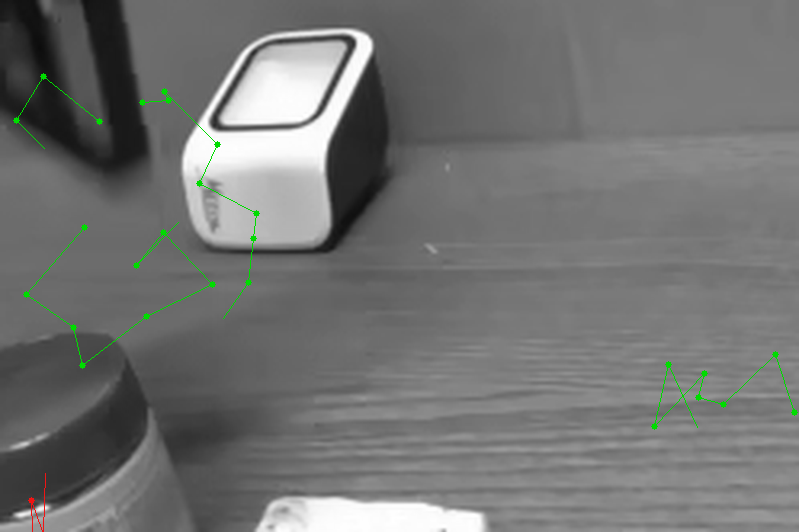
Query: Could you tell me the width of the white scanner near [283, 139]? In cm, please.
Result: 11
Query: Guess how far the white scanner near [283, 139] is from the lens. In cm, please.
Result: 56
